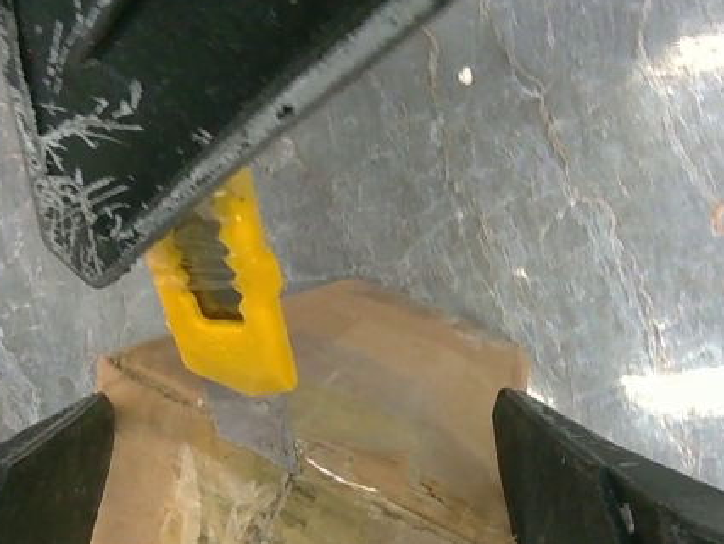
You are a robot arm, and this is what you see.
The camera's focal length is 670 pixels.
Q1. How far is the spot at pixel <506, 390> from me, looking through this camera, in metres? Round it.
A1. Its depth is about 0.15 m.

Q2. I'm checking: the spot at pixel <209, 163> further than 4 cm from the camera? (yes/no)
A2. Yes

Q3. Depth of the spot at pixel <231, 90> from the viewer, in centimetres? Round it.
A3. 8 cm or so.

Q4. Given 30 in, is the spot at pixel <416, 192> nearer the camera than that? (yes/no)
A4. Yes

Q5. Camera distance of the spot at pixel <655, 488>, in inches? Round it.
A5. About 4 in.

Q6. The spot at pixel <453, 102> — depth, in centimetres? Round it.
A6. It's 33 cm away.

